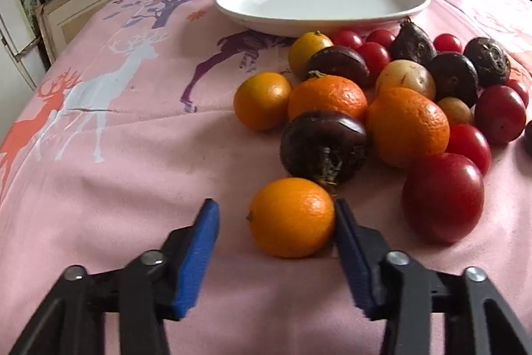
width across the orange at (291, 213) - 37 mm.
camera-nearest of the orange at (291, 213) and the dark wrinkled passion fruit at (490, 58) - The orange.
